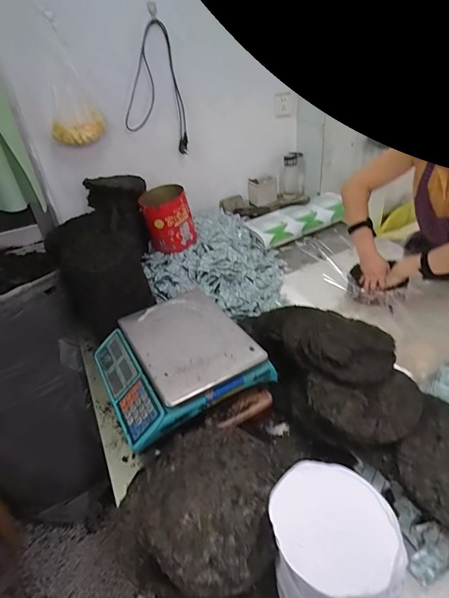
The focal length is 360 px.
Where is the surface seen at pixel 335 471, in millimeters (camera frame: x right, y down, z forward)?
(142, 222, 467)

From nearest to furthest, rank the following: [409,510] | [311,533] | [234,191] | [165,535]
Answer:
[311,533]
[165,535]
[409,510]
[234,191]

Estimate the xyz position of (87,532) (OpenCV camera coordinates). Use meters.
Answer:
(-0.475, 0.811, 1.264)

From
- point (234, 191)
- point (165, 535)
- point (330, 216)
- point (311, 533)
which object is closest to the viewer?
point (311, 533)

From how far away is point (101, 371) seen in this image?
0.856m

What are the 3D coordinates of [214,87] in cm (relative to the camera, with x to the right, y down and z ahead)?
(-3.9, -79.8, 137.0)

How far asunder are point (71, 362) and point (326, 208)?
112.4 cm

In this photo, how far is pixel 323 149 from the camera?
5.018ft

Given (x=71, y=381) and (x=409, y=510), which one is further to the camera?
(x=71, y=381)

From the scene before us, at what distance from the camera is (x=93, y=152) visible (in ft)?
4.048

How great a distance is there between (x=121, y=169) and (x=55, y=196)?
0.816ft

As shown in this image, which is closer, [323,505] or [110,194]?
[323,505]

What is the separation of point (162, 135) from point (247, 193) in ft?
1.538

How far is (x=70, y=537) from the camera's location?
125.6 cm

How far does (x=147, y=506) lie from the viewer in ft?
1.691

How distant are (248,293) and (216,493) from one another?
68.8 centimetres

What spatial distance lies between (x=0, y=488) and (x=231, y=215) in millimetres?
1290

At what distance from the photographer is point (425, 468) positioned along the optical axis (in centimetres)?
60.3

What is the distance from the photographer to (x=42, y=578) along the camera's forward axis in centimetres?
116.4

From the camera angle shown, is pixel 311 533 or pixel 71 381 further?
pixel 71 381

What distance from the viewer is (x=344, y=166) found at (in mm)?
1597

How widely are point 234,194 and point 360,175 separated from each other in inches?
26.38

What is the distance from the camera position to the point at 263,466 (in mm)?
563
